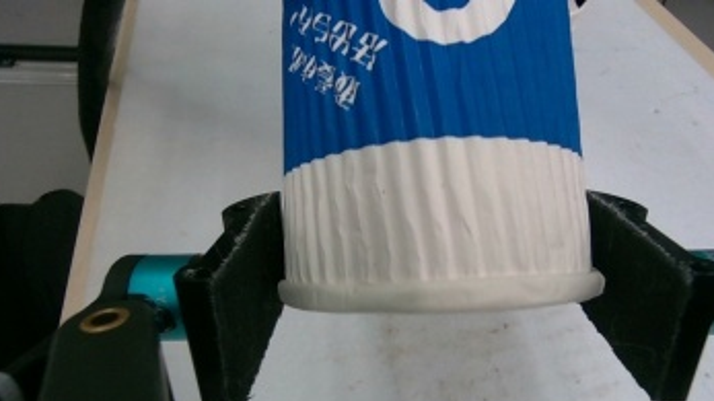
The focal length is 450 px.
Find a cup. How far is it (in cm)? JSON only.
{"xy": [437, 225], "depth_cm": 7.7}
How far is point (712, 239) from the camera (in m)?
0.292
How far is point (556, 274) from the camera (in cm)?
8.4
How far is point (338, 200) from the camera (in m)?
0.082
